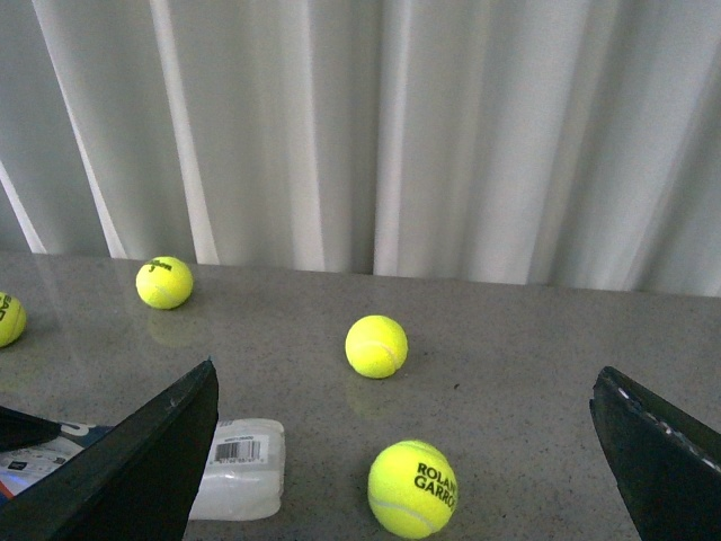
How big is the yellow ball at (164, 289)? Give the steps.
Physical size ≈ 6.7 cm
Edges: (164, 256), (164, 308)
Size in the image = 308 - 256 = 52 px
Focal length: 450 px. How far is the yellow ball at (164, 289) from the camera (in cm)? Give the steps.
Distance from the camera = focal length * physical size / size in the image = 450 * 6.7 / 52 = 58.0 cm
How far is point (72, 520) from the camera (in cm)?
5.8
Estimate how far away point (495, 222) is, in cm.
64.2
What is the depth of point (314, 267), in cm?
70.4
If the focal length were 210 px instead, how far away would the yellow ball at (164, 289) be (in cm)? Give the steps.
Distance from the camera = focal length * physical size / size in the image = 210 * 6.7 / 52 = 27.1 cm
